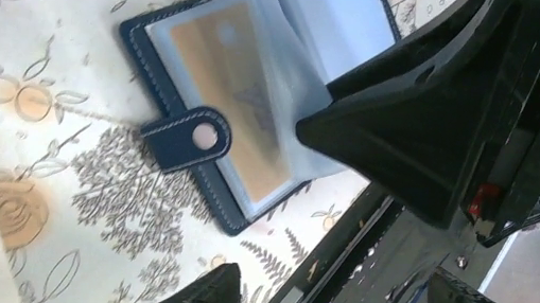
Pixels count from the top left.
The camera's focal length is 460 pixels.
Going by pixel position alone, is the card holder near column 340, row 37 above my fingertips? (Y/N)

Y

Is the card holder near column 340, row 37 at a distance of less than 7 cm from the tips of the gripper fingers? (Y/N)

N

